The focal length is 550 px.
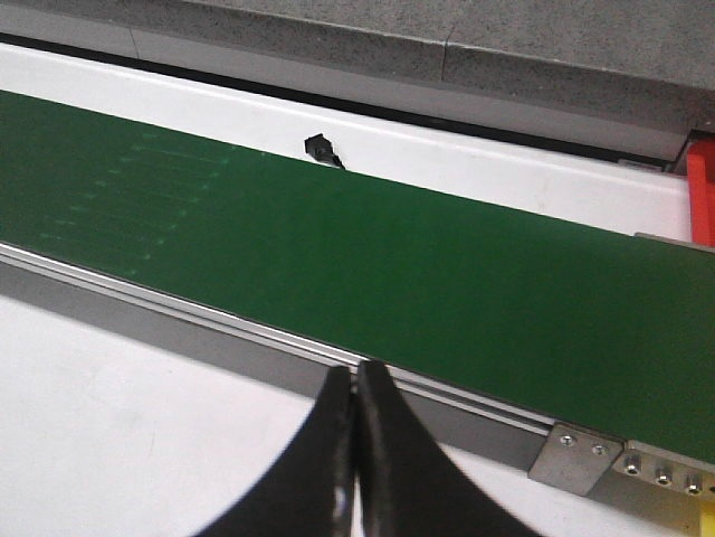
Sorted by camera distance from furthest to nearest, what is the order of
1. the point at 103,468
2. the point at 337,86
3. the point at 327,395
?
1. the point at 337,86
2. the point at 103,468
3. the point at 327,395

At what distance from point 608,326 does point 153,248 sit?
11.20 inches

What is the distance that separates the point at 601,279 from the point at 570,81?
8.54 inches

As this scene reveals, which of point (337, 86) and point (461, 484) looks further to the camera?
point (337, 86)

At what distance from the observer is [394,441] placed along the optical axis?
8.2cm

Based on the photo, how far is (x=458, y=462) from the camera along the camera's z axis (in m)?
0.338

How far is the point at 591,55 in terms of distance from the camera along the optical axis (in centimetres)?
47.9

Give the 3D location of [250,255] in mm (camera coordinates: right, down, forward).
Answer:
(-67, 0, 356)

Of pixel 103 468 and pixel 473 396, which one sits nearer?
pixel 473 396

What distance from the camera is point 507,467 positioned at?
335 mm

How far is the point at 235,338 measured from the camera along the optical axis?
354mm

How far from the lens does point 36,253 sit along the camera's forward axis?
14.25 inches

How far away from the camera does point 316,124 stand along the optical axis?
581mm

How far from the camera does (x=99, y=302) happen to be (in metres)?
0.378

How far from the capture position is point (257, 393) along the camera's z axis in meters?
0.370

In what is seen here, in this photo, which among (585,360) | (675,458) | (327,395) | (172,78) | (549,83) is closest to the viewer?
(327,395)

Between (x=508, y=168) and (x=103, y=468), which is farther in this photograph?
(x=508, y=168)

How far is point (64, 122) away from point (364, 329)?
1.059 feet

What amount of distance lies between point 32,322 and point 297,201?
0.216 m

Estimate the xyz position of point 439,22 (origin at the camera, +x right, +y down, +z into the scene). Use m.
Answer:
(0.080, -0.218, 0.520)

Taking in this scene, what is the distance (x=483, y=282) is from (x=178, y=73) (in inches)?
18.68

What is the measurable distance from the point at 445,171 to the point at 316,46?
0.178 m

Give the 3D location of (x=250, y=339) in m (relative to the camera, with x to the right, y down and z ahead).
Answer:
(-0.062, 0.050, 0.330)
